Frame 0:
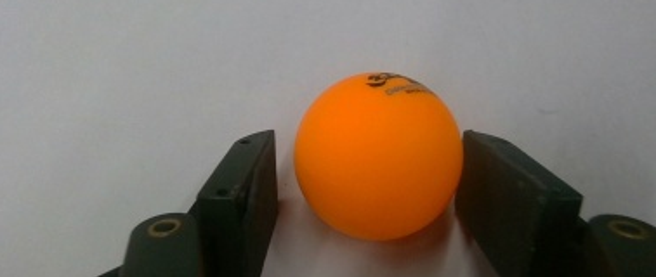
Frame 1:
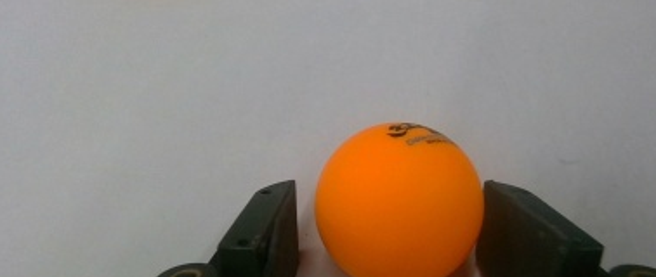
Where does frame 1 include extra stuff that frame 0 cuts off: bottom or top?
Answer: top
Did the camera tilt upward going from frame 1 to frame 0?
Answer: no
